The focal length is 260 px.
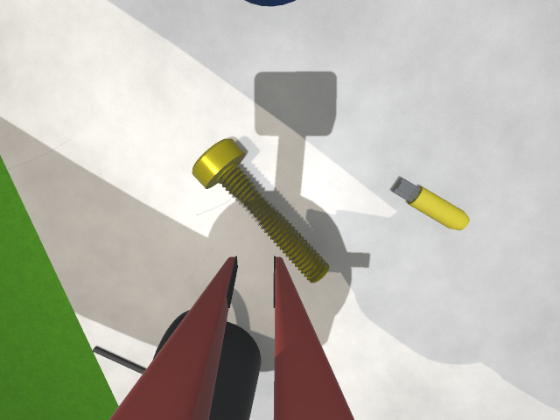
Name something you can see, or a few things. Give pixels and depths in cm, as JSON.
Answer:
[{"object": "plug", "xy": [431, 205], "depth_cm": 18.5}, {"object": "bolt", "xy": [276, 226], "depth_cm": 18.6}]

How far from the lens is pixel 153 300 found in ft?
0.78

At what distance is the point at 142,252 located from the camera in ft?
0.75

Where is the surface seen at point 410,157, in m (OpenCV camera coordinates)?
(0.097, -0.039, 0.194)

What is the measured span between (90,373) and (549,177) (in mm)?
1813

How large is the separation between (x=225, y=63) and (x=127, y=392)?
31.3 centimetres

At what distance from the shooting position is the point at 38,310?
1278 millimetres

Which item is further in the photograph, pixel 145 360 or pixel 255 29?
pixel 145 360

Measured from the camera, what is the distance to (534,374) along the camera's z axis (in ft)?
0.71

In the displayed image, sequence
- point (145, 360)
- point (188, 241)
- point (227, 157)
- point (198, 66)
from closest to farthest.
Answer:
point (227, 157) < point (198, 66) < point (188, 241) < point (145, 360)

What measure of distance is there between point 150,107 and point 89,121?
53mm

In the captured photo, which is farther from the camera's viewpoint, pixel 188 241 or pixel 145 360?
pixel 145 360

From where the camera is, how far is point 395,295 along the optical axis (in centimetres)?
21.5

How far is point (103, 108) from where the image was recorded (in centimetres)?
20.9

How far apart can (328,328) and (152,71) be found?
0.821 feet

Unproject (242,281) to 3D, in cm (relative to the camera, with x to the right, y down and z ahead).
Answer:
(-3.2, 6.1, 22.5)

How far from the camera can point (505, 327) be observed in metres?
0.21

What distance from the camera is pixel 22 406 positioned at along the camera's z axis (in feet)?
4.59
